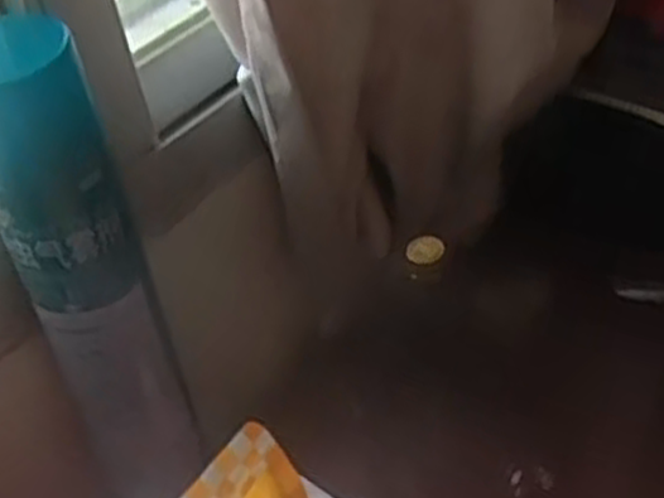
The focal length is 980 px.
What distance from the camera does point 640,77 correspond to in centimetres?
72.5

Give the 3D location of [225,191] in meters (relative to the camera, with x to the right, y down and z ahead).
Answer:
(-0.076, -0.041, 0.699)

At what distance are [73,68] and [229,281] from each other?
322mm

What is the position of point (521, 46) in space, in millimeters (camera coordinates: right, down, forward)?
(125, -133, 641)

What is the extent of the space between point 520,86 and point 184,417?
1.042ft

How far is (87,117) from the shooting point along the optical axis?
46.2cm

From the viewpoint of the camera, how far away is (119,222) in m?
0.500

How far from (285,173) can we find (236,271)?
0.419ft

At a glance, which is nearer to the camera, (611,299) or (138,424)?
(138,424)

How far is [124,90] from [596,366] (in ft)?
1.331

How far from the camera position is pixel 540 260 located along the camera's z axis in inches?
30.15

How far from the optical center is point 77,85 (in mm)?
453

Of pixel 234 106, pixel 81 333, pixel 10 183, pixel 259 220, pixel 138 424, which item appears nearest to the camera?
pixel 10 183

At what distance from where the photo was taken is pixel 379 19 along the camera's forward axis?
1.913ft

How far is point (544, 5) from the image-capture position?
2.021 ft

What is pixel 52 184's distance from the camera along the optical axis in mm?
459

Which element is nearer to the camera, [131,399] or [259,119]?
[131,399]

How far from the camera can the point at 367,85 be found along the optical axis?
24.48 inches

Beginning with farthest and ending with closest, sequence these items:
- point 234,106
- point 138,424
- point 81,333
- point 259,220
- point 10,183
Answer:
point 259,220 → point 234,106 → point 138,424 → point 81,333 → point 10,183

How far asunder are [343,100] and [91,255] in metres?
0.205

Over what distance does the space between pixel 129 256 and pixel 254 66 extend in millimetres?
143

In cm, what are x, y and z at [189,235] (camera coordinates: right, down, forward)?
(-10.5, -1.0, 72.7)

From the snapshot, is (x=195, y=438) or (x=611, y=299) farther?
(x=611, y=299)
